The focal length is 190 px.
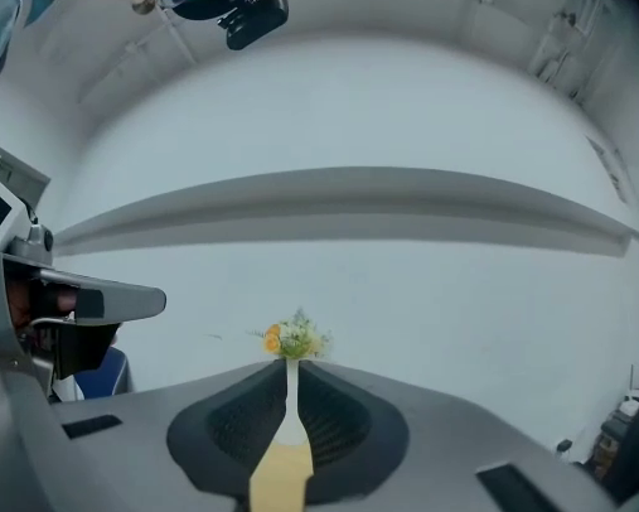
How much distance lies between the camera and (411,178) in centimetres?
69.0

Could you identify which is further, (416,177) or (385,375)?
(416,177)

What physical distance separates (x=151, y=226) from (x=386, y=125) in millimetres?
1301

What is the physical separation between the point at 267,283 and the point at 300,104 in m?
0.812

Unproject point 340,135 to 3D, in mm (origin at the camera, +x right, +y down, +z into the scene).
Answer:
(91, -456, 662)

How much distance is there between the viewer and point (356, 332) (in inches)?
25.10

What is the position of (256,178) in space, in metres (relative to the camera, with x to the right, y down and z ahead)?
(-0.232, -0.297, 0.666)

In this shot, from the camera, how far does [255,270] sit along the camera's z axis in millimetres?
728

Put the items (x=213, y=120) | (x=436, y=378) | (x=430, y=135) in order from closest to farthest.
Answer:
(x=436, y=378)
(x=430, y=135)
(x=213, y=120)

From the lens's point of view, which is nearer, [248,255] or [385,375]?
[385,375]

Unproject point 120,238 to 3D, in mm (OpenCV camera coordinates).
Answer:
(-1292, -129, 845)

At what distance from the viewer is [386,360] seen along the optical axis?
601mm

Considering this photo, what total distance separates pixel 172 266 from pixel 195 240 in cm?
18.1

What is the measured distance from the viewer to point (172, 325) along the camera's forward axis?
65.7 cm

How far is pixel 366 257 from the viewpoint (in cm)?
72.8

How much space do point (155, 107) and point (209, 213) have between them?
125.3 cm

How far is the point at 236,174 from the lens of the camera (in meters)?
0.642

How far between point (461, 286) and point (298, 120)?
939 mm

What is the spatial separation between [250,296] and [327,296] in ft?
0.972

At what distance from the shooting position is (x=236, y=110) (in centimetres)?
77.1

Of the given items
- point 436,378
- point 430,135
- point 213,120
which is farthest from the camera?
point 213,120

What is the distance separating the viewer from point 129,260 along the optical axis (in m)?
0.786

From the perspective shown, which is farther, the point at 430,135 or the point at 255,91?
the point at 255,91
